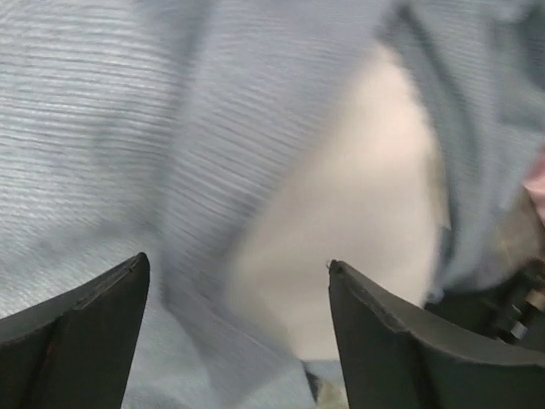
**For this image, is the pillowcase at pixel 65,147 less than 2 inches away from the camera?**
Nope.

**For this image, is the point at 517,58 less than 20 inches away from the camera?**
Yep.

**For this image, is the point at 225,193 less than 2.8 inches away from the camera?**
Nope.

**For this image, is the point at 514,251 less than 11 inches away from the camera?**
Nope.

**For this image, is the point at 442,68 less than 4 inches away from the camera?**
Nope.

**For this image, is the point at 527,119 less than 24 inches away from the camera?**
Yep.

